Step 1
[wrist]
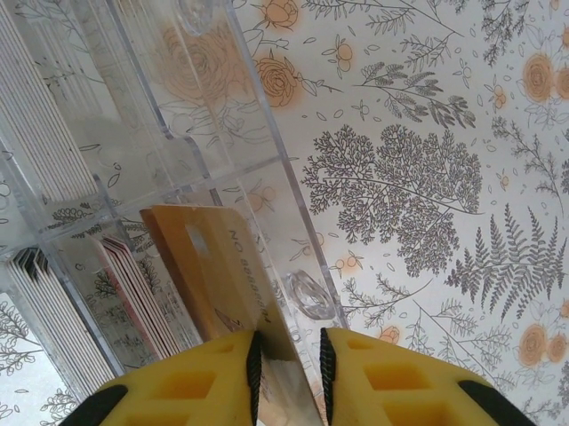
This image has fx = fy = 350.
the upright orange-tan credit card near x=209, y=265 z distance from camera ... 9.6 cm
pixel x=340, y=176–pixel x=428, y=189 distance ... 7.5 cm
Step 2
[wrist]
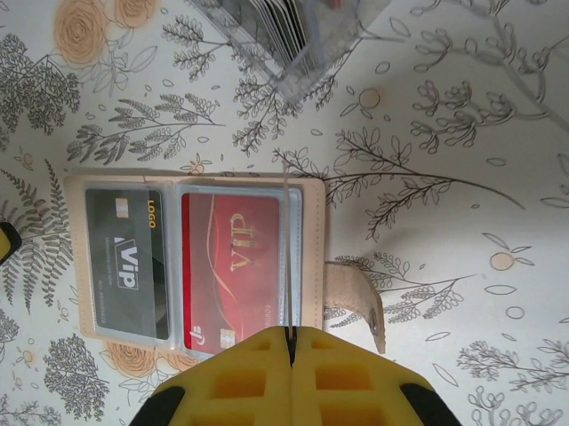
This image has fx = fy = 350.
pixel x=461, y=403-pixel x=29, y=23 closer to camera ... pixel x=461, y=403
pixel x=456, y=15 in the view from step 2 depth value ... 13.9 cm
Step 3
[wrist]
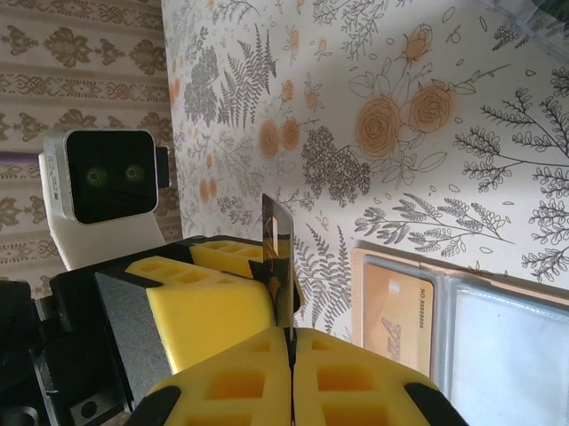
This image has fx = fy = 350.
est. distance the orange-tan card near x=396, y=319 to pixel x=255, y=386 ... 17.6 cm
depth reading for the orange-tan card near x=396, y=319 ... 22.5 cm
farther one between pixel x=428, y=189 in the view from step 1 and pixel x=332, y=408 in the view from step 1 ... pixel x=428, y=189 in the view from step 1
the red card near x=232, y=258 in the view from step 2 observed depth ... 17.4 cm
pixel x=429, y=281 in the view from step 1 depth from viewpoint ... 25.6 cm
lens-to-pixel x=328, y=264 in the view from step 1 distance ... 21.8 cm
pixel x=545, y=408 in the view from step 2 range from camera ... 14.6 cm
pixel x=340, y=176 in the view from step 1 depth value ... 21.6 cm
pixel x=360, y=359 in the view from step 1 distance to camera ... 7.1 cm
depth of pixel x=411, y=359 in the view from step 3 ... 21.7 cm
